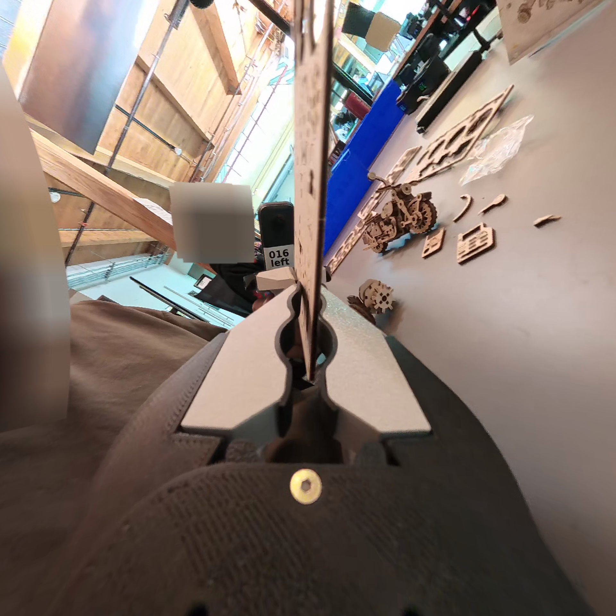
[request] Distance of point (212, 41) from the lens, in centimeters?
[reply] ~415.6 cm
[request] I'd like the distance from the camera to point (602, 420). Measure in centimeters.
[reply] ~9.5 cm
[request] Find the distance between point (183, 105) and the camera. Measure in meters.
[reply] ~4.031 m
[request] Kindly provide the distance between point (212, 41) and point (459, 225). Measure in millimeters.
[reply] ~5985 mm
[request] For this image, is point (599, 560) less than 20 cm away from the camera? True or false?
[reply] true
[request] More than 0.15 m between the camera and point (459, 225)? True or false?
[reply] true
